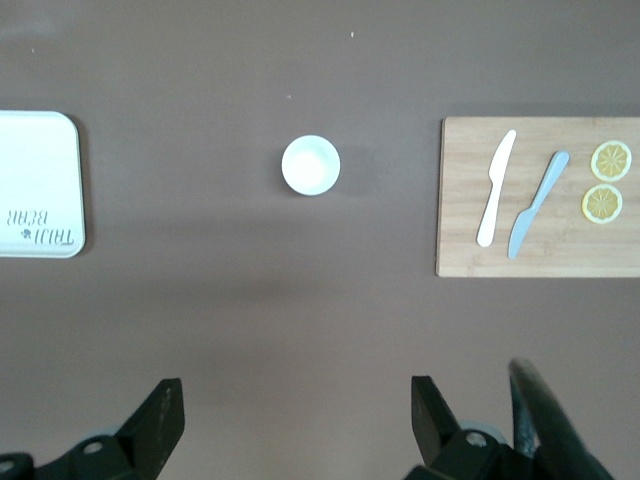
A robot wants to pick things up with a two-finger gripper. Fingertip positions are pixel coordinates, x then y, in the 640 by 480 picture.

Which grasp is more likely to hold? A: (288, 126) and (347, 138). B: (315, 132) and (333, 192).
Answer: B

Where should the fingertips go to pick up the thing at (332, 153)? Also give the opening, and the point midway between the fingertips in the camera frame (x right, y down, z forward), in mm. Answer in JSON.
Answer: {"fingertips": [[281, 168], [342, 174]], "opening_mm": 89, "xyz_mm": [-15, -101, 559]}

